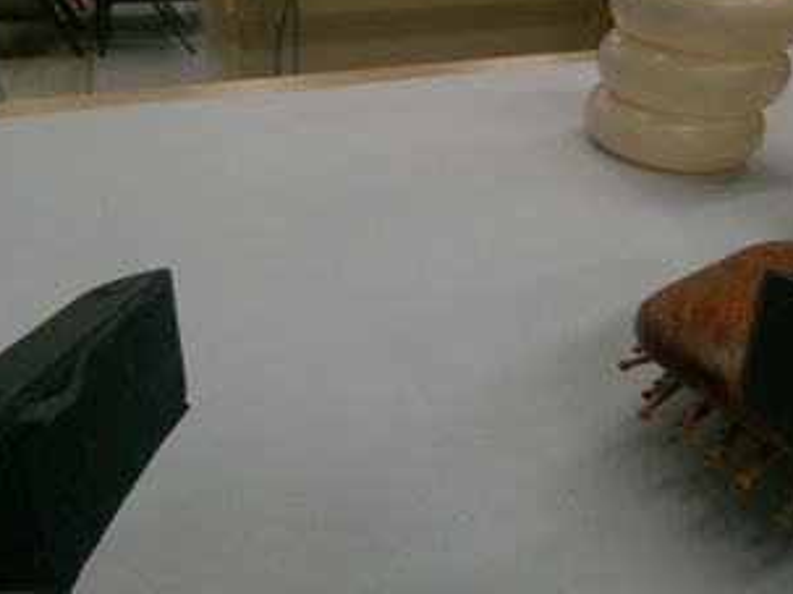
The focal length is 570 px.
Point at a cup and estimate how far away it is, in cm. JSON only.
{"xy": [702, 71], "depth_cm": 29.1}
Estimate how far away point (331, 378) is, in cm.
18.5
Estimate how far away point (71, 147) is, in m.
0.323
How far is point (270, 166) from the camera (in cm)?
31.3
